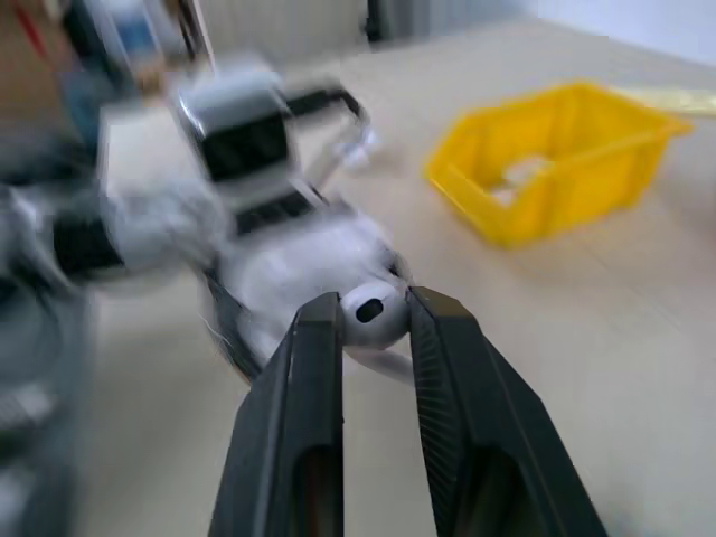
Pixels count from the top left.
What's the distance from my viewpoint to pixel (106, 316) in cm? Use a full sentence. From the viewpoint of this photo, pixel (106, 316) is 37.7 cm away.
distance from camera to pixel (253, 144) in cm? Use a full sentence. The distance between the lens and pixel (253, 144) is 19.3 cm.
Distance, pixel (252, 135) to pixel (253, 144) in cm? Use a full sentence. Between pixel (252, 135) and pixel (253, 144), the distance is 0.4 cm.
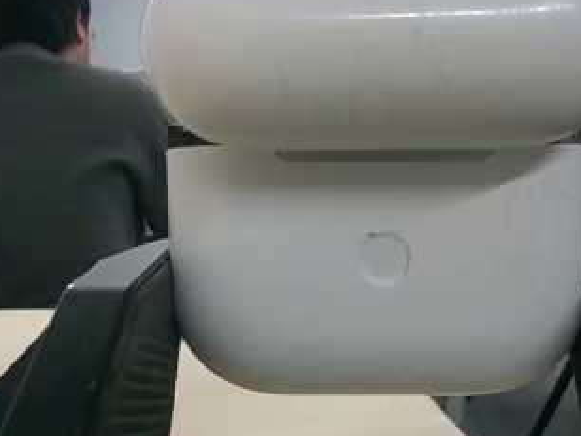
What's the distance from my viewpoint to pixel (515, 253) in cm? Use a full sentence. From the viewpoint of this photo, pixel (515, 253) is 8.4 cm away.
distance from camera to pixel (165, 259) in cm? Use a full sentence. The distance between the lens and pixel (165, 259) is 9.7 cm.
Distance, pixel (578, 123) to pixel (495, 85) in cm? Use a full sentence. Between pixel (578, 123) and pixel (495, 85), the distance is 1.1 cm.
